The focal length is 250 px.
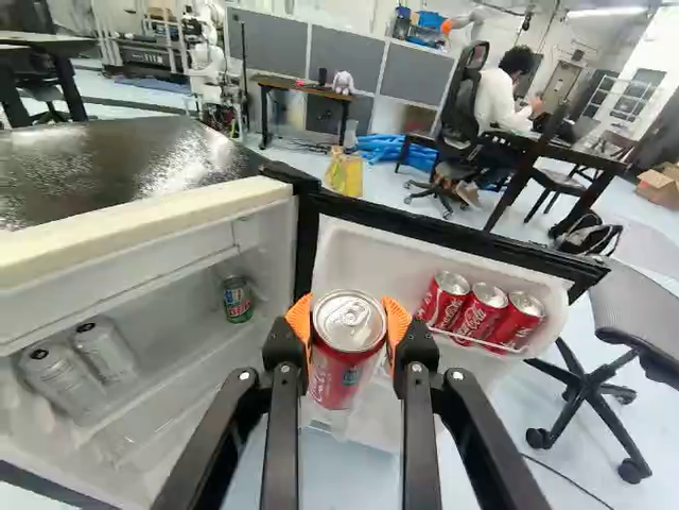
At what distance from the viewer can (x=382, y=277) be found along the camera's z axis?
17.12 inches

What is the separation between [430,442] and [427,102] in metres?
3.96

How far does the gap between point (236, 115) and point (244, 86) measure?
0.40 m

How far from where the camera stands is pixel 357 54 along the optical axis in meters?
2.89

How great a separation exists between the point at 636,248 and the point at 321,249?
3955 mm

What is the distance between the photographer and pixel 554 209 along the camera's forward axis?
9.719ft

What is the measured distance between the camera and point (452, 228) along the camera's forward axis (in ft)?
1.22

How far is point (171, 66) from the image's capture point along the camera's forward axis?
14.572ft

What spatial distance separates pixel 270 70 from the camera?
2897 mm

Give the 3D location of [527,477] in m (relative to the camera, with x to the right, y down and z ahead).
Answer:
(0.058, 0.070, 0.081)

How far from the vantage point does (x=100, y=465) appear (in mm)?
429

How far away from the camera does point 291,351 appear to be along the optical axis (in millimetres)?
134

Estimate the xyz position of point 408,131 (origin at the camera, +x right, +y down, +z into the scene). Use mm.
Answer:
(814, -1848, 3491)

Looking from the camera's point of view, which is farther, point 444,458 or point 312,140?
point 312,140

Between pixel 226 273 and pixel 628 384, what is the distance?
186.3 centimetres

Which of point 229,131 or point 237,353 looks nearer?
point 237,353

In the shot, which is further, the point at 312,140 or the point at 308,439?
the point at 312,140

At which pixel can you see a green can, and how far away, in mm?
[237,298], 577 mm
